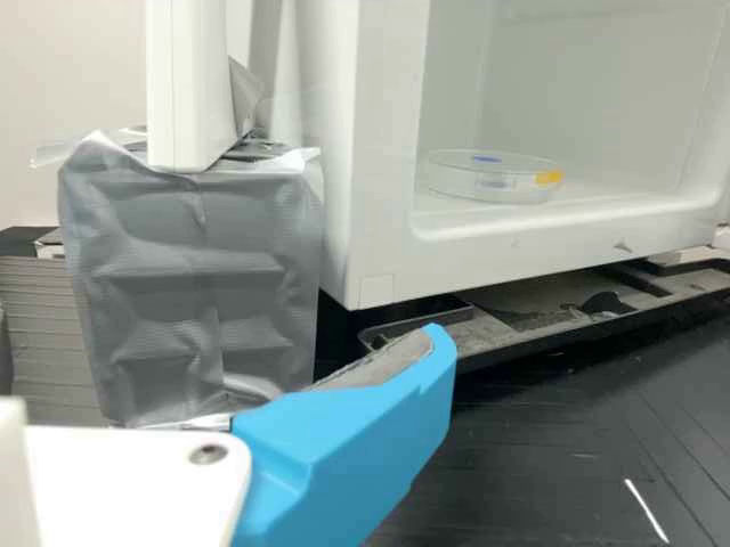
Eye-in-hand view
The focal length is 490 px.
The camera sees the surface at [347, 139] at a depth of 0.213 metres.
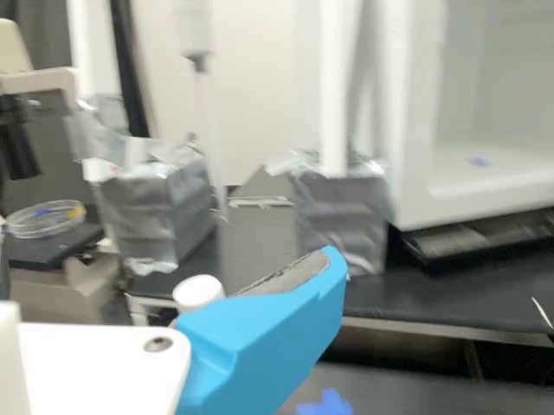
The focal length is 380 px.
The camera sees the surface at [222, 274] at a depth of 0.445 metres.
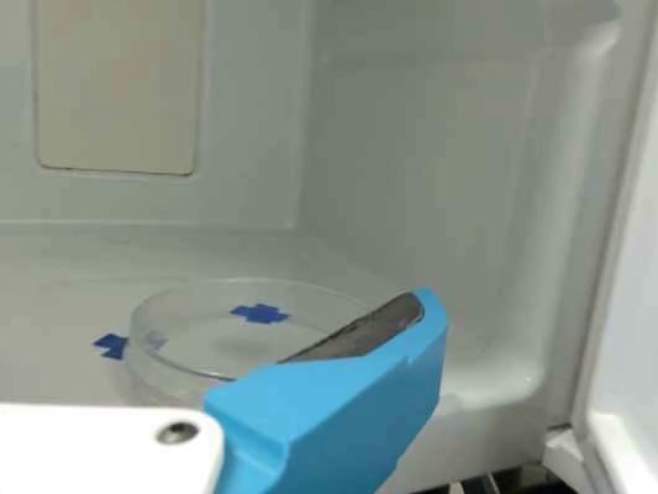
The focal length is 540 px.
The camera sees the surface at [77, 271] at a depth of 0.296 metres.
